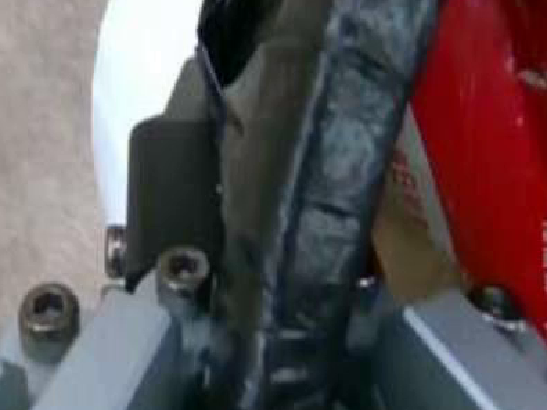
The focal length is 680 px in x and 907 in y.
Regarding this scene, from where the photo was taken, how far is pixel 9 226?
1.451ft

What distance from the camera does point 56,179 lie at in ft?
1.528

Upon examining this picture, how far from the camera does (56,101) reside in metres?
0.470

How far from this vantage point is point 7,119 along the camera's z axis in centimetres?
44.7

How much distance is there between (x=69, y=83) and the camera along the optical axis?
47.7 cm

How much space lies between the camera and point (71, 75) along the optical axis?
479mm
